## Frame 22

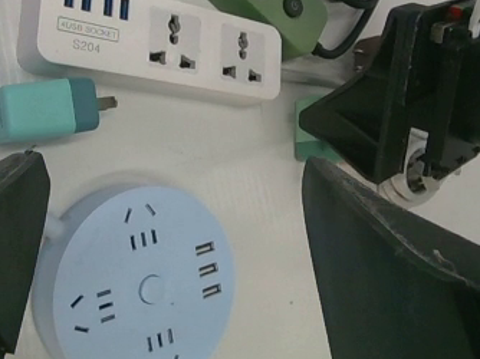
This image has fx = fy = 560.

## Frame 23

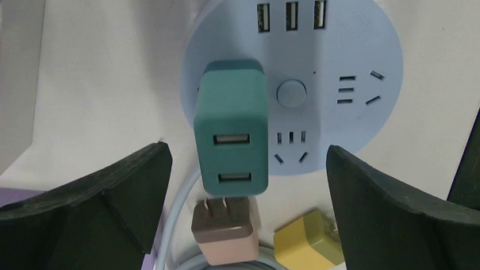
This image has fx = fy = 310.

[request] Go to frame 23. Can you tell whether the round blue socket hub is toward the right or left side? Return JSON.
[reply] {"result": "right"}
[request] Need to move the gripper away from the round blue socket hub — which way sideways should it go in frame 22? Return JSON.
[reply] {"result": "right"}
